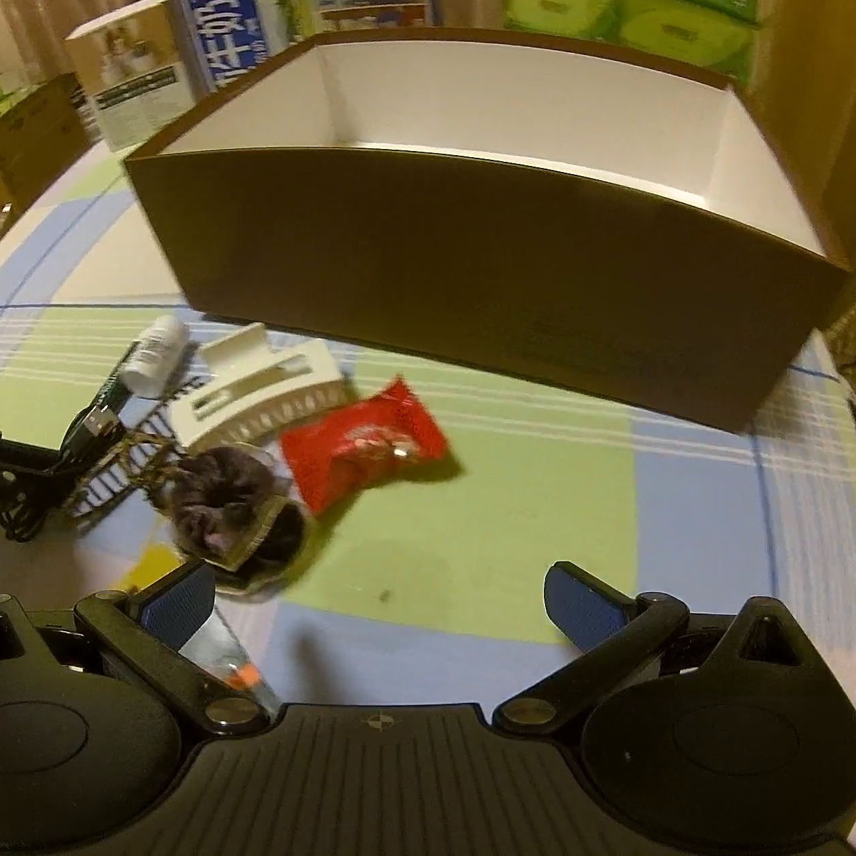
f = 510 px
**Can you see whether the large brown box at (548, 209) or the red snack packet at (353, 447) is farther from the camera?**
red snack packet

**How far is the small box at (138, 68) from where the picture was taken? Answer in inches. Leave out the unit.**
17.0

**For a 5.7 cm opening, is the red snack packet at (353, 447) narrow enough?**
yep

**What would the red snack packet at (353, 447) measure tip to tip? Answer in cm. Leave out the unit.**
6.6

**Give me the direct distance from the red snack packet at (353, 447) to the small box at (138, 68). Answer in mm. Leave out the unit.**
570

